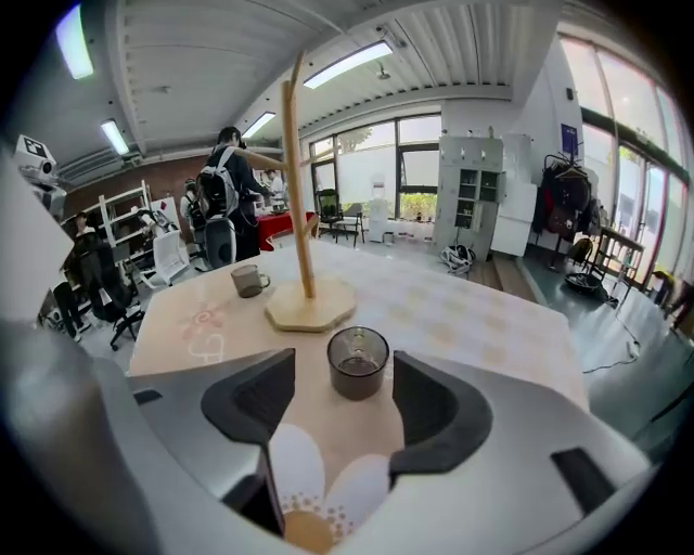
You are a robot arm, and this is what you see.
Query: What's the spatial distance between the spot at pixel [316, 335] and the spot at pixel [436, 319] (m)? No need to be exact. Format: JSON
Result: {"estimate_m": 0.18}
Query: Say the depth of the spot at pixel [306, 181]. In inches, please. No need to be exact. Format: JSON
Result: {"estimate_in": 167}
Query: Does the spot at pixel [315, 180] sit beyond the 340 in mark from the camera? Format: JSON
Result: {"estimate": false}
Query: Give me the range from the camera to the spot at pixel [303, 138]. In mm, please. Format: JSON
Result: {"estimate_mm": 3619}
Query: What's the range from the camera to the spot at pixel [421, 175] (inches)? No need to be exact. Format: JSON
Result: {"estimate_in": 105}
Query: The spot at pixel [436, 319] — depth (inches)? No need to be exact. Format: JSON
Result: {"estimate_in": 9}
